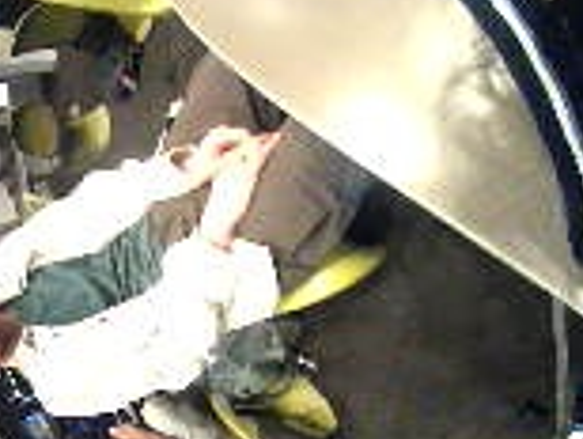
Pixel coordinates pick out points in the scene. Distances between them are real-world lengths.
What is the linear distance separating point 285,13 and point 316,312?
1.157 metres

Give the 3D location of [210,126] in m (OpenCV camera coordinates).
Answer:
(-0.133, -0.157, 0.456)

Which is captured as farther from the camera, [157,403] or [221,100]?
[157,403]

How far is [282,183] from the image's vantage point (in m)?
0.402

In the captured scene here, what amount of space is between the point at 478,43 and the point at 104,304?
0.643 metres

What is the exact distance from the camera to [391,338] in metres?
0.969

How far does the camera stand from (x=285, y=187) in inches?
15.83

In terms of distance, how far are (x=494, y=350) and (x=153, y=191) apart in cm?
105.9

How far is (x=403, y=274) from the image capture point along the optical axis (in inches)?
36.01

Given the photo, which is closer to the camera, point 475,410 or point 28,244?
point 28,244

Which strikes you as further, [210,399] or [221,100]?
[210,399]

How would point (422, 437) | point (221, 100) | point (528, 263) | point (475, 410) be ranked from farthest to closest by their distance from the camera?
point (422, 437)
point (475, 410)
point (221, 100)
point (528, 263)

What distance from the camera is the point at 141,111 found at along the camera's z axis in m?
1.733

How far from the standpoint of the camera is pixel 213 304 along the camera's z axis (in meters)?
0.436

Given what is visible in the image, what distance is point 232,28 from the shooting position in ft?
0.484

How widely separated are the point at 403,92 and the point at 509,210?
0.058 m

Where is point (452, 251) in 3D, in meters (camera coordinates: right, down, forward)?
(0.493, 0.087, 0.803)

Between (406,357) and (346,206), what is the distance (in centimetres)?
82.6

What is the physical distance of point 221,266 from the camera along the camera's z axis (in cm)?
42.7

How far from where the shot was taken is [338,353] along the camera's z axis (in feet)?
3.706

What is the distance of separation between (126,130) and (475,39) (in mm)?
2336

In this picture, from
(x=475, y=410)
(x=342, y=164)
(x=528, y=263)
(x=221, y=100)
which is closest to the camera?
(x=528, y=263)

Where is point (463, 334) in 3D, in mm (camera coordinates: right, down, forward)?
(575, 362, 804)
